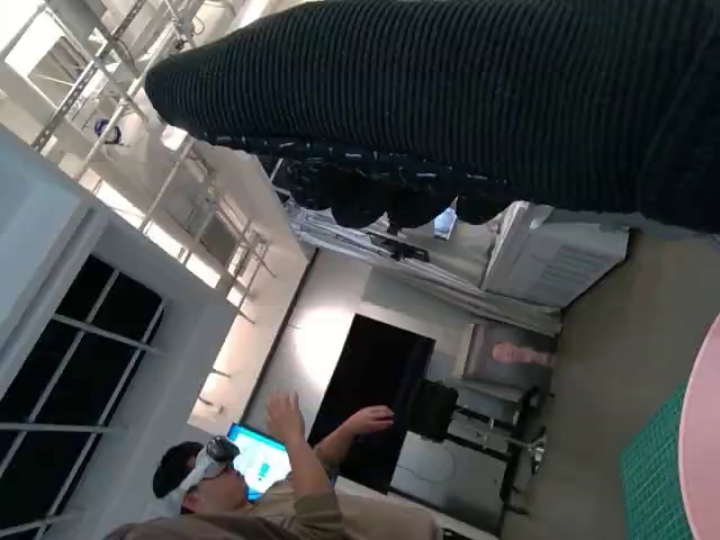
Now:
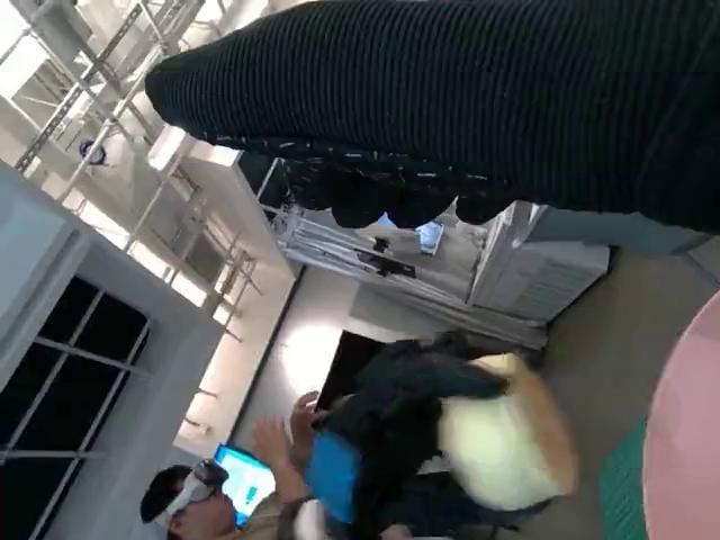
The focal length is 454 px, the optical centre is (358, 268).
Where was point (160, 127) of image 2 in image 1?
hidden
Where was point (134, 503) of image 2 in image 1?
[148, 478]
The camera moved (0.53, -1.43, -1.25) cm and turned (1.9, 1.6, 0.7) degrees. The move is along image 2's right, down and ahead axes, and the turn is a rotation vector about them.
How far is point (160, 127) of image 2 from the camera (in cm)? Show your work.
In image 1: hidden, so can't triangulate
Estimated depth ≈ 284.7 cm
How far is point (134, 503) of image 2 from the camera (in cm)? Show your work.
In image 1: (148, 478)
Lens distortion: small
Without the rotation = (148, 478) rotated by (-1.9, -1.6, -0.7) degrees = (132, 502)
Disparity in x = 132 - 134 = -2 px, too small to triangulate
Estimated depth ≈ 300.7 cm
